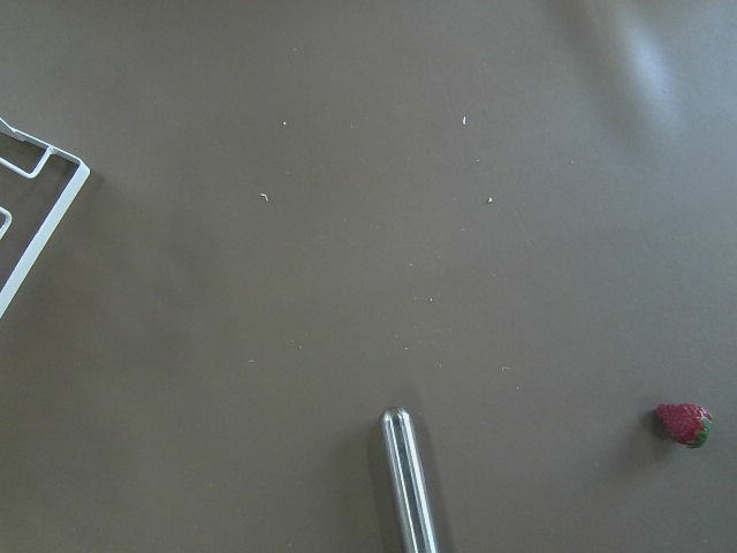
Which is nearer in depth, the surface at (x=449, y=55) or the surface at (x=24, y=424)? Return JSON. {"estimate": "surface at (x=24, y=424)"}
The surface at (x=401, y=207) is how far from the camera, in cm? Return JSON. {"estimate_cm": 41.7}
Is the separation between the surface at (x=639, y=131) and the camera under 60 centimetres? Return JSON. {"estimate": true}
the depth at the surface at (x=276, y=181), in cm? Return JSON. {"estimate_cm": 40.9}
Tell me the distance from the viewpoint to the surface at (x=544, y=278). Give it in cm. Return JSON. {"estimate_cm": 41.9}
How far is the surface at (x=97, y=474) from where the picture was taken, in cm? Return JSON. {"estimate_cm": 34.8}
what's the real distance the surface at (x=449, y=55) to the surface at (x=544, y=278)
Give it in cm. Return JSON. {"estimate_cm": 20.4}
